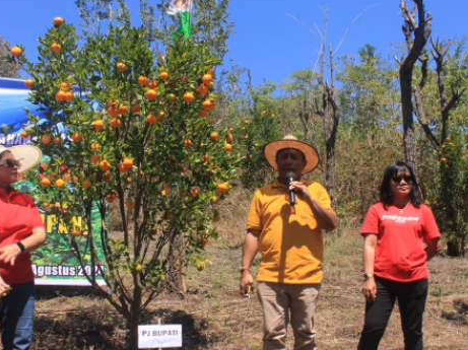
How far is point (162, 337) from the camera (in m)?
3.064
